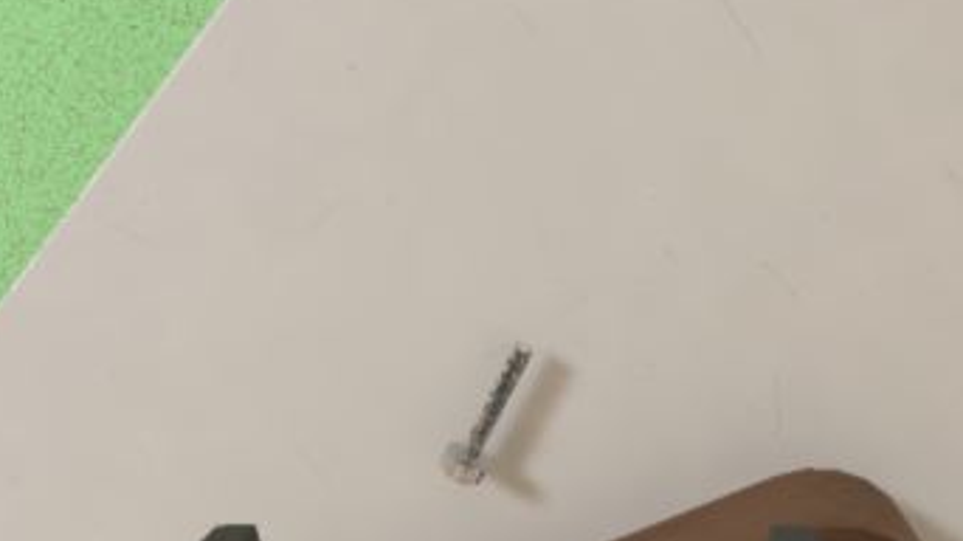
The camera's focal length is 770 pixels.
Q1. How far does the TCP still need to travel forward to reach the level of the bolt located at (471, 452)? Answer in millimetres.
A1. Close to 98mm.

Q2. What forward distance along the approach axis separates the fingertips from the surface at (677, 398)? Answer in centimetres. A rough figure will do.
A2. It's 11cm.

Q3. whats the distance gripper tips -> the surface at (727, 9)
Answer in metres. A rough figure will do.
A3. 0.15m from the fingertips.

